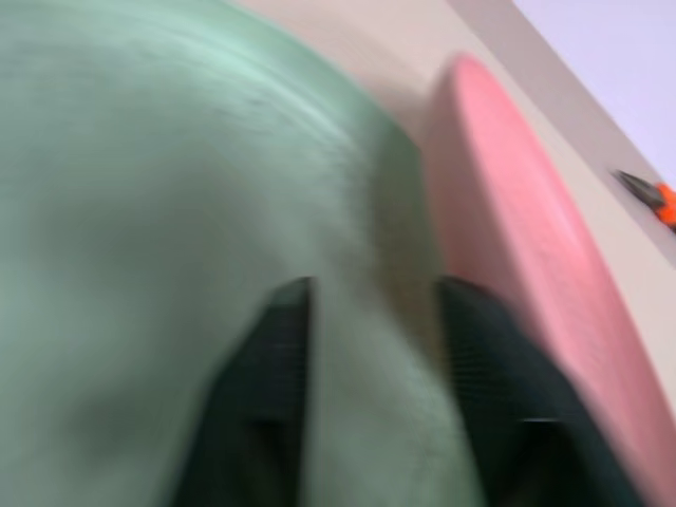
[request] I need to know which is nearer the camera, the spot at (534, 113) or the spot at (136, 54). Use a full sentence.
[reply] Measured from the camera, the closer of the spot at (534, 113) and the spot at (136, 54) is the spot at (136, 54).
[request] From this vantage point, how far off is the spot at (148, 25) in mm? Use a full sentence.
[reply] From the lens, the spot at (148, 25) is about 134 millimeters away.
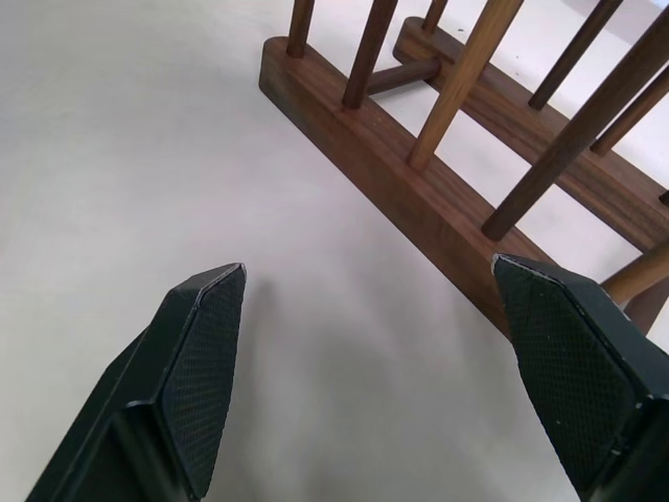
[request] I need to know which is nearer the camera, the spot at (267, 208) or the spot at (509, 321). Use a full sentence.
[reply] Measured from the camera, the closer of the spot at (267, 208) and the spot at (509, 321) is the spot at (509, 321).
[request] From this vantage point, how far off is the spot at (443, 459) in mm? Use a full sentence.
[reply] From the lens, the spot at (443, 459) is about 104 millimeters away.
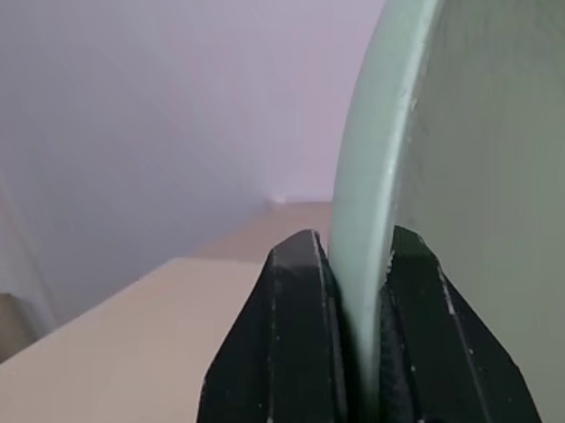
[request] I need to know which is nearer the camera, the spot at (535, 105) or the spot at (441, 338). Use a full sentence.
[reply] Measured from the camera, the closer of the spot at (535, 105) and the spot at (441, 338) is the spot at (441, 338).
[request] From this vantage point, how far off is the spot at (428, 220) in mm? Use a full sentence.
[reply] From the lens, the spot at (428, 220) is about 115 millimeters away.
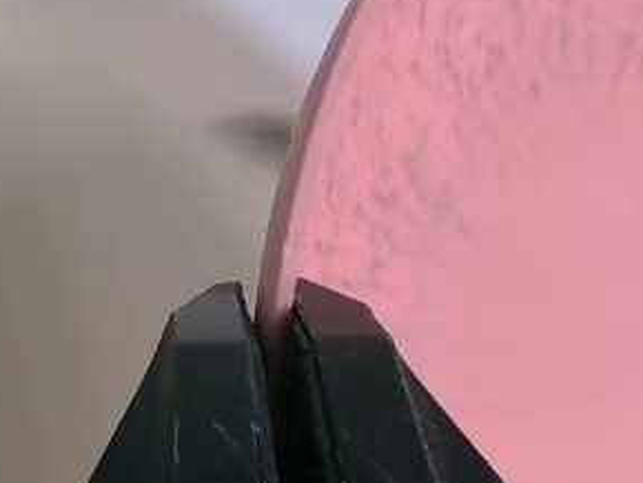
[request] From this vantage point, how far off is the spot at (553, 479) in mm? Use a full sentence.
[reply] From the lens, the spot at (553, 479) is about 147 millimeters away.
